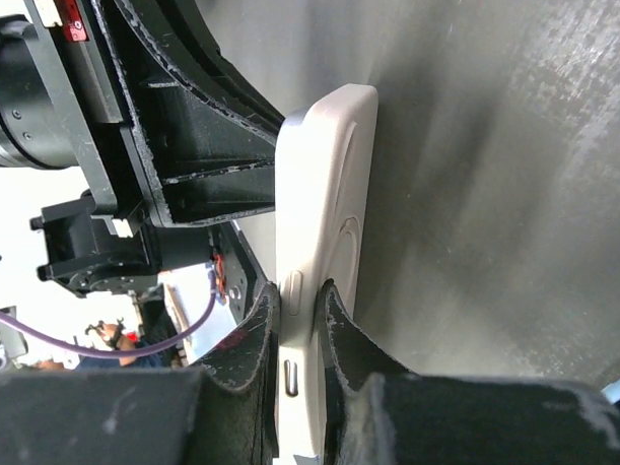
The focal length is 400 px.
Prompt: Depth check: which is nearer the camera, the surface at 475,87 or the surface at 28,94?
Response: The surface at 475,87

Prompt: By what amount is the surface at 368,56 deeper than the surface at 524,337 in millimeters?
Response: 40 mm

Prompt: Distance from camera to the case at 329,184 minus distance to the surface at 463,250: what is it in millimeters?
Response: -27 mm

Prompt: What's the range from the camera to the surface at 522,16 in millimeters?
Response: 107 mm

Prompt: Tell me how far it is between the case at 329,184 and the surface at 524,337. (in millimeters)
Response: 80 mm

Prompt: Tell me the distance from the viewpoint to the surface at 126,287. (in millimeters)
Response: 369 mm

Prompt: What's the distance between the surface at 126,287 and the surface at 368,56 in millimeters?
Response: 308 mm

